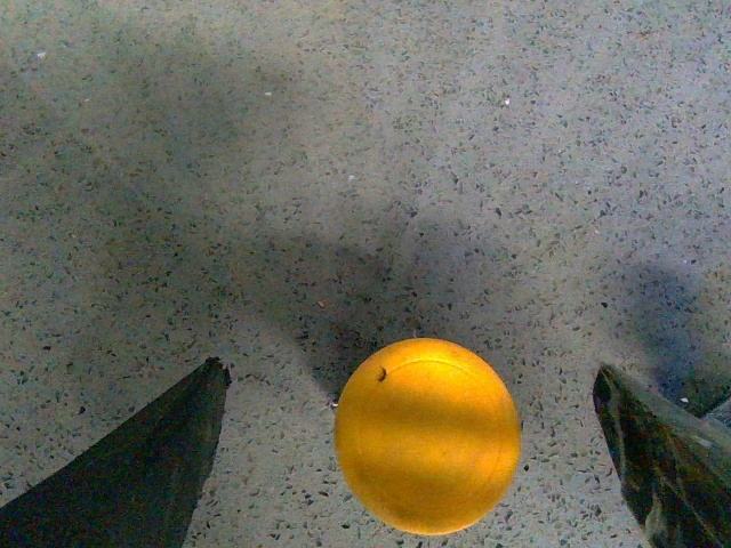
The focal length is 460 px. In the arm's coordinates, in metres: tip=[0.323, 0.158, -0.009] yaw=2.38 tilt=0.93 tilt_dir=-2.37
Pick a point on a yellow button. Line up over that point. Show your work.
Yellow button: pixel (427, 425)
Going straight down, the gripper lands at: (405, 376)
Error right in the picture ≈ 0.003 m
Error up in the picture ≈ -0.011 m
Picture right, in the arm's axes = (cos(yaw), sin(yaw)) = (cos(2.38), sin(2.38)) = (-0.724, 0.690)
Picture up, in the arm's axes = (-sin(yaw), cos(yaw)) = (-0.690, -0.724)
Move = error right × picture right + error up × picture up = 0.003 × (-0.724, 0.690) + (-0.011) × (-0.690, -0.724) = (0.005, 0.010) m
Goal = tip + move = (0.323, 0.158) + (0.005, 0.010) = (0.328, 0.168) m
Length of the move = √(0.005² + 0.010²) = 0.011 m
Already lined up (within 0.02 m)? 0.011 < 0.02, so yes
